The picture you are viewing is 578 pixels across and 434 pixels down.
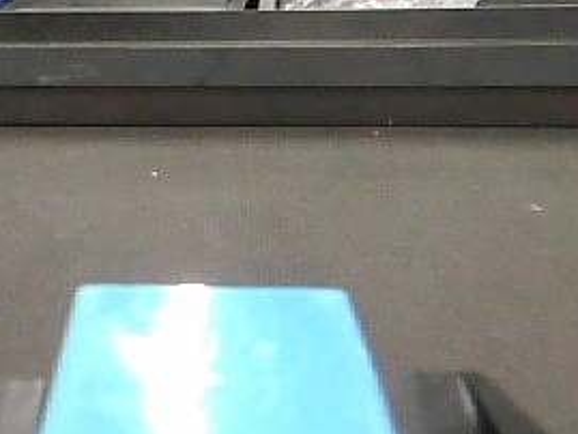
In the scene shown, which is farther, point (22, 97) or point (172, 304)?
point (22, 97)

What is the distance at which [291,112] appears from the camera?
95.5cm

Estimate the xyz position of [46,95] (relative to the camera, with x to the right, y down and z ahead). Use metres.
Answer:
(-0.222, -0.111, 0.956)

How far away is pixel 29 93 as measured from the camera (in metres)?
0.955

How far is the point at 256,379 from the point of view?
0.316 ft

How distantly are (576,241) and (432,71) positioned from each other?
9.33 inches

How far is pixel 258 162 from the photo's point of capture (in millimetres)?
886

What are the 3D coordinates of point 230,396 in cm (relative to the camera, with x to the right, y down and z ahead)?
(-0.5, 1.6, 9.4)

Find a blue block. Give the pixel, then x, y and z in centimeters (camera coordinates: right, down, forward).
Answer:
[213,424], at (-0.6, 1.7, 9.0)

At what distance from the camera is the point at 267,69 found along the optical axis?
0.938 m

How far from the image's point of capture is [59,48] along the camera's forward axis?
36.74 inches

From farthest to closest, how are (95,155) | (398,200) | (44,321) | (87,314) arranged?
(95,155)
(398,200)
(44,321)
(87,314)

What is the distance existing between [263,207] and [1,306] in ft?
0.732

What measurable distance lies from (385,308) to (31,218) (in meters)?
0.285

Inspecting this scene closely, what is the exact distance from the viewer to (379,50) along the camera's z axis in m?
0.927

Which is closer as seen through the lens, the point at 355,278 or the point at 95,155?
the point at 355,278

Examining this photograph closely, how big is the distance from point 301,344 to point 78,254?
0.655 meters

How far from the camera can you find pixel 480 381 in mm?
111
